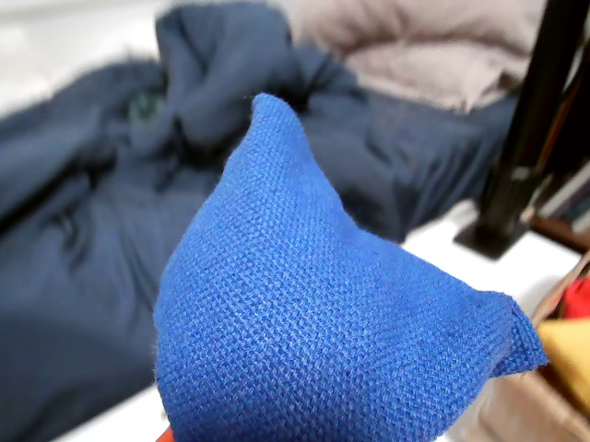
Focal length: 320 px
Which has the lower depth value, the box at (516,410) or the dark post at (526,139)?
the box

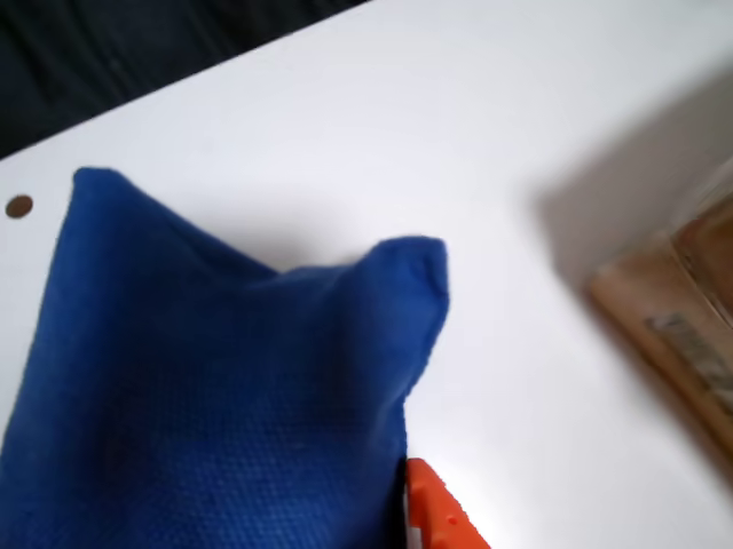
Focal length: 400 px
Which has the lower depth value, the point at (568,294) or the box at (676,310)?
the box at (676,310)

